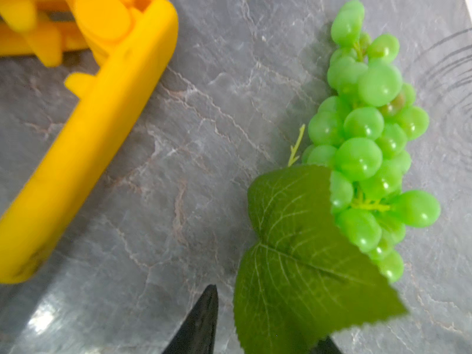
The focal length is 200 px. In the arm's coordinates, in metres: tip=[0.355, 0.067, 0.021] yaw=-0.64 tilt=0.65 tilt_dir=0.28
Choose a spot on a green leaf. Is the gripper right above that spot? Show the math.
Green leaf: pixel (304, 289)
Spot straight below the gripper: (237, 278)
Error right in the picture ≈ 0.000 m
Error up in the picture ≈ 0.018 m (as if seen from straight overhead; perspective puts the point's pixel below the landing spot)
Picture right, in the arm's axes = (cos(yaw), sin(yaw)) = (cos(-0.64), sin(-0.64)) = (0.802, -0.597)
Picture up, in the arm's axes = (-sin(yaw), cos(yaw)) = (0.597, 0.802)
Move = error right × picture right + error up × picture up = 0.000 × (0.802, -0.597) + 0.018 × (0.597, 0.802) = (0.011, 0.014) m
Target = tip + move = (0.355, 0.067) + (0.011, 0.014) = (0.366, 0.081) m
Length of the move = √(0.011² + 0.014²) = 0.018 m
Lined up (within 0.02 m)? 0.018 < 0.02, so yes
